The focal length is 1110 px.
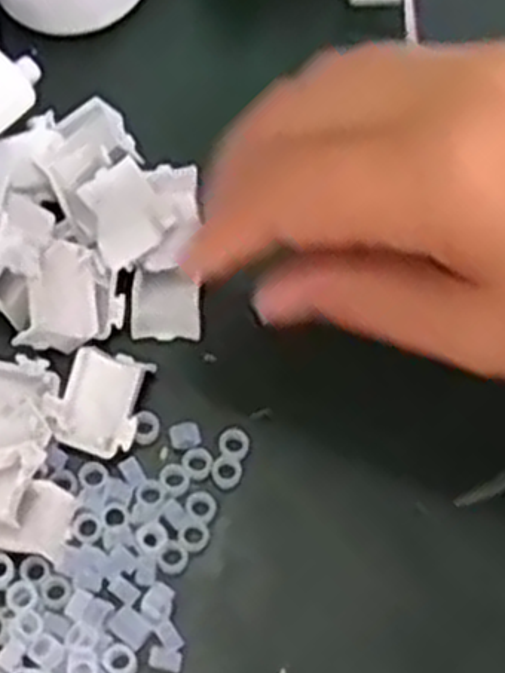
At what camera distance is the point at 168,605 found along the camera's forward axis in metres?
0.306

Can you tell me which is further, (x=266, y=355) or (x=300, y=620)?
(x=266, y=355)

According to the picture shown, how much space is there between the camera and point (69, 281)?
338mm

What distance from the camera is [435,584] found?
31.8cm

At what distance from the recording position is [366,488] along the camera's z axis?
13.05 inches

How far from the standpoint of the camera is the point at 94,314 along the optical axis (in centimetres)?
33.9

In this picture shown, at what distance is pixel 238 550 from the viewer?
31.8 centimetres

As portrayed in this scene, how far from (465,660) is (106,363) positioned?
0.439 feet

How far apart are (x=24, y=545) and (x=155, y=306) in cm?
8.5

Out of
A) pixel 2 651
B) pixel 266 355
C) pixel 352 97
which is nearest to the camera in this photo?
pixel 352 97

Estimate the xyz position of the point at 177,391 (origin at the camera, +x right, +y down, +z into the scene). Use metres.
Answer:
(-0.023, 0.017, 0.339)

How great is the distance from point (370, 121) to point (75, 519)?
0.462 feet

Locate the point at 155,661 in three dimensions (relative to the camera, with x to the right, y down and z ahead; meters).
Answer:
(-0.027, 0.090, 0.301)

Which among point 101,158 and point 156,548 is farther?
point 101,158

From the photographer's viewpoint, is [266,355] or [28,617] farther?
[266,355]

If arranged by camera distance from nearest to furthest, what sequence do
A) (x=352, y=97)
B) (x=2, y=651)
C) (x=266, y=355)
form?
1. (x=352, y=97)
2. (x=2, y=651)
3. (x=266, y=355)

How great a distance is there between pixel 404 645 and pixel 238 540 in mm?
55

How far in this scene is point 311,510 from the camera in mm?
327

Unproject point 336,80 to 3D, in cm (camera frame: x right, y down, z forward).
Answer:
(2.0, -6.2, 27.8)

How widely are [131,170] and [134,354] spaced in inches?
2.30

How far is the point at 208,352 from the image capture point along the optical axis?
345 mm

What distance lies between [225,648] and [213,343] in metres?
0.094

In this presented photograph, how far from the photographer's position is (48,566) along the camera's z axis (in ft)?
1.019
